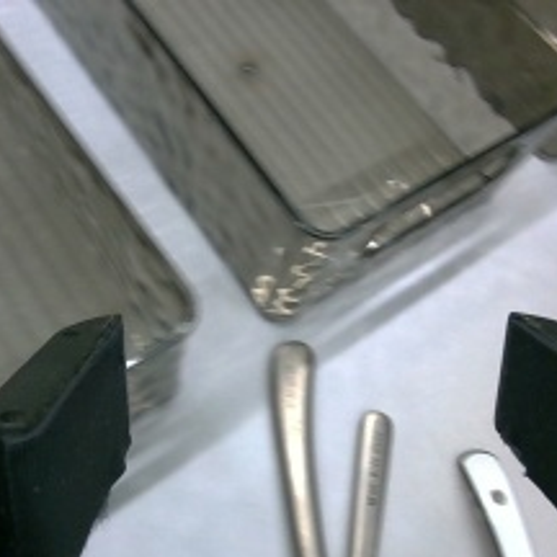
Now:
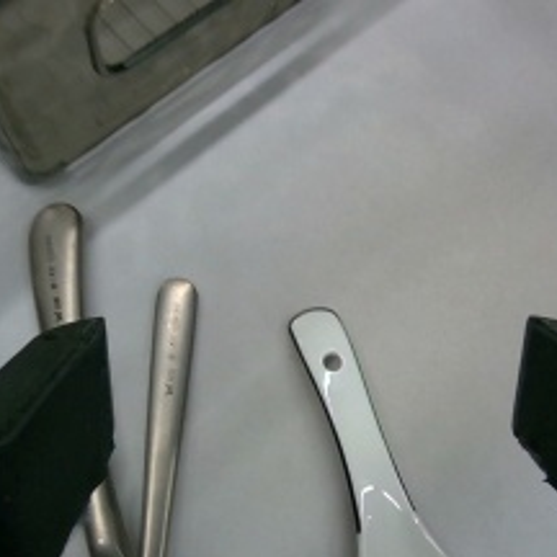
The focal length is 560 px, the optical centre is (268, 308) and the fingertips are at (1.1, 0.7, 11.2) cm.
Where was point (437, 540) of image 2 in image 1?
out of view
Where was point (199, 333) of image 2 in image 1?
[392, 458]
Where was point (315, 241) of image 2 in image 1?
[480, 396]
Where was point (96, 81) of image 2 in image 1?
[353, 260]
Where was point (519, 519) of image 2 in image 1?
out of view
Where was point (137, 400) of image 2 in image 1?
[343, 506]
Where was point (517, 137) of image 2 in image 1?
out of view
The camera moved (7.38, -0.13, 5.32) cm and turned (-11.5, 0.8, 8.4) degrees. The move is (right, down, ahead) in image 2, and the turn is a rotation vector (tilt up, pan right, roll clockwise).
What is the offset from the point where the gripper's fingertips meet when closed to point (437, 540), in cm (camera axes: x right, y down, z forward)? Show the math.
Same point in image 1: out of view, so can't triangulate
Estimated depth ≈ 17.5 cm
Right of the camera = (x − centre x) × depth / focal length = (437 − 268) × 17.5 / 560 = 5.3 cm
Down from the camera = (y − centre y) × depth / focal length = (540 − 308) × 17.5 / 560 = 7.2 cm
Offset = (right, down, depth) − fingertips = (5.3, 7.2, 17.5) − (1.1, 0.7, 11.2) = (4.2, 6.5, 6.3) cm
Between the fingers? no
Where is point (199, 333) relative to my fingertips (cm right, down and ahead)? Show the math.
Same point in image 1: (392, 458)
Lens distortion: small
Corrected for the turn = (392, 458) rotated by (11.5, -0.8, -8.4) degrees = (392, 324)
Shift in x = 392 − 199 = 193 px
Pixels from centre = 392 − 268 = 124 px
Depth = (focal length × move right − pixels from centre × move ahead) / shift = (560 × 7.38 − 124 × 5.32) / 193 = (4132.8 − 659.68) / 193 = 3473.12 / 193 = 18.0 cm
Right of the camera = (x − centre x) × depth / focal length = (199 − 268) × 18.0 / 560 = -2.2 cm
Down from the camera = (y − centre y) × depth / focal length = (333 − 308) × 18.0 / 560 = 0.8 cm
Offset = (right, down, depth) − fingertips = (-2.2, 0.8, 18.0) − (1.1, 0.7, 11.2) = (-3.3, 0.1, 6.8) cm
Between the fingers? no
